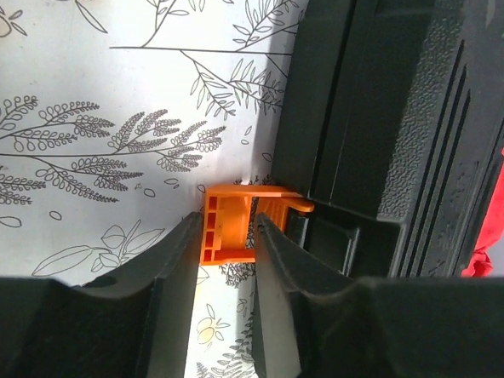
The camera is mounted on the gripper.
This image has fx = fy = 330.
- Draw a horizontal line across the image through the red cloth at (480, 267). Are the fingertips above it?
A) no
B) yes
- B
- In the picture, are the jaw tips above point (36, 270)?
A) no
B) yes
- B
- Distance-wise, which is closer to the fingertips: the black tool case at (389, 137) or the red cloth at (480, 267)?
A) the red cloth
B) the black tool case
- B
